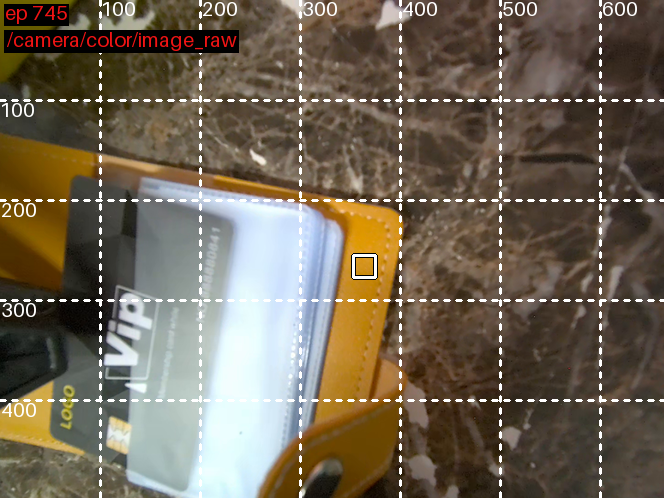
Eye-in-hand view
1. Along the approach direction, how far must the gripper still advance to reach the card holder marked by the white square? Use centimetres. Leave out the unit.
1.6
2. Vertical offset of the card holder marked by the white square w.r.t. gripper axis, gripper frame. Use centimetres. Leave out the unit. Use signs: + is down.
-5.4
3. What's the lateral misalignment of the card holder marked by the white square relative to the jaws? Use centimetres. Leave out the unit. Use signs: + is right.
0.5
